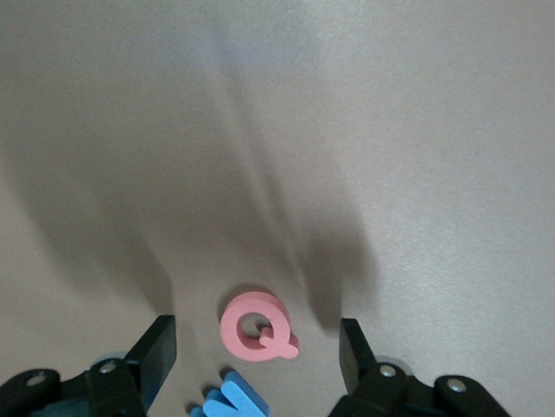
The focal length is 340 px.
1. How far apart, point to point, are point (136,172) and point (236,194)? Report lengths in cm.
About 4.7 centimeters, straight-line.
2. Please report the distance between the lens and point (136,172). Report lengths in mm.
154 millimeters, roughly.
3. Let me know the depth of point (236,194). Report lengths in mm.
Looks like 152 millimeters.
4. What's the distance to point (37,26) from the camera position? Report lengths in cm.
Looks like 14.5 centimeters.
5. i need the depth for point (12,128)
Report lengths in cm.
About 15.5 centimeters.
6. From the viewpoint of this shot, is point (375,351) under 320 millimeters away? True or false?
True
